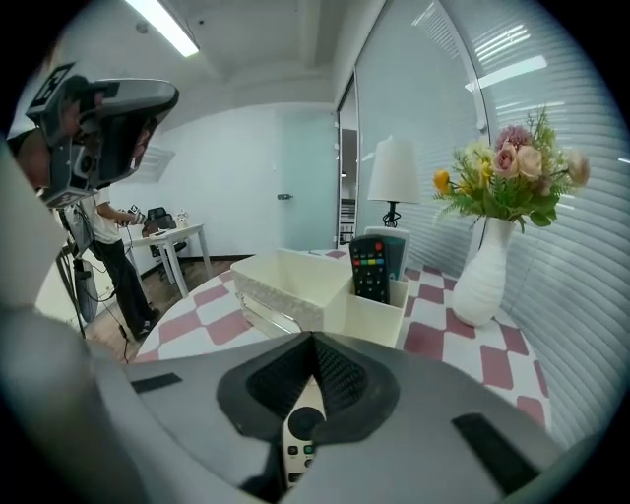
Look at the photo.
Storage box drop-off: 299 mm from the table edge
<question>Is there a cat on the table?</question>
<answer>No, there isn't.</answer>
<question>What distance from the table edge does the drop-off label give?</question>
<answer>299 mm</answer>
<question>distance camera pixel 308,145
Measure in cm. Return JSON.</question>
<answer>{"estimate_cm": 186.8}</answer>
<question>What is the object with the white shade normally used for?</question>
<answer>It is a lamp, normally used to light up a room or table.</answer>
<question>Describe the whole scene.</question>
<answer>A gripper reaches over a table with a checkered cloth, where a pale storage box, a lamp and a vase of flowers stand. Behind it is a bright office-like room with white walls and glass panels. A person stands near a desk on the left.</answer>
